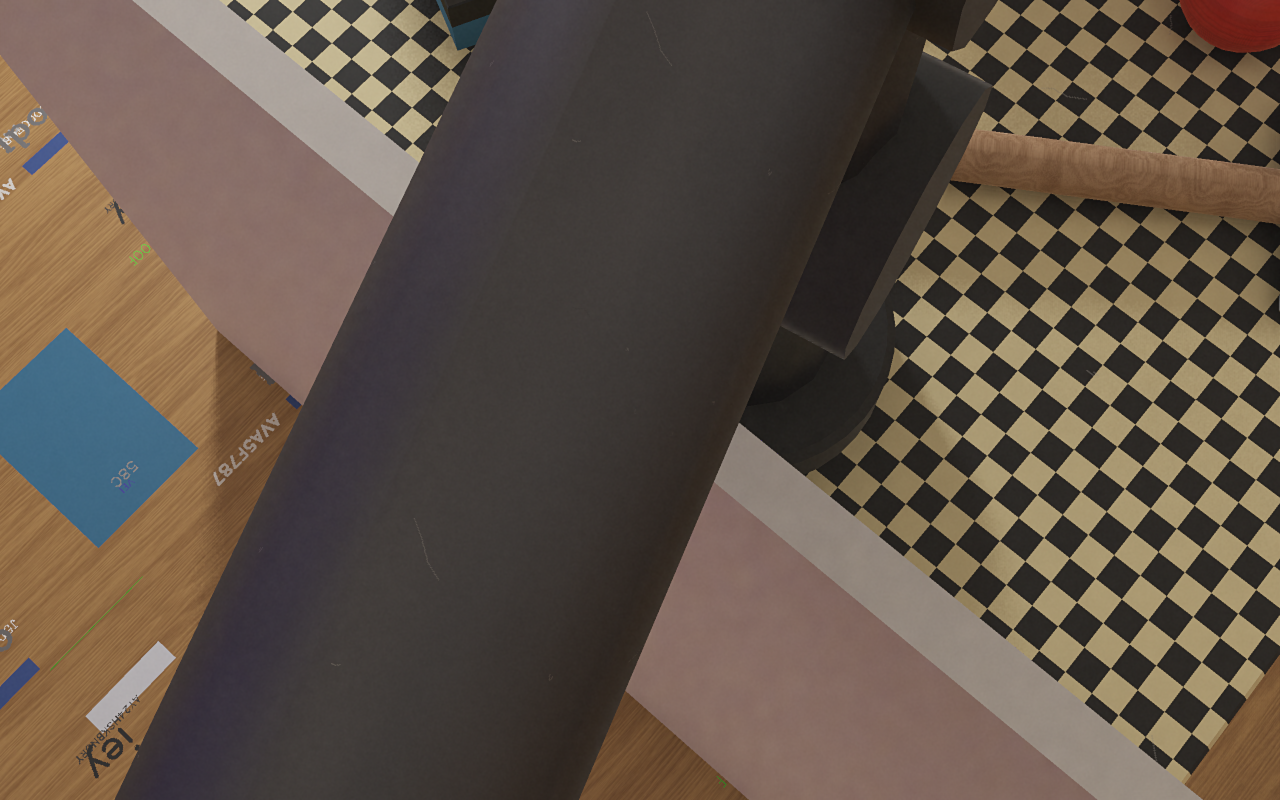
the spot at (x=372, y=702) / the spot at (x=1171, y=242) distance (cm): 55.5
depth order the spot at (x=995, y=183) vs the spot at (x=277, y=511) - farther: spot at (x=995, y=183)
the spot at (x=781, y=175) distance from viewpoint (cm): 26.7
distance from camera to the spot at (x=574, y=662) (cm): 25.3
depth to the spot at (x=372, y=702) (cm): 23.8
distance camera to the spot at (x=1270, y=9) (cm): 67.6
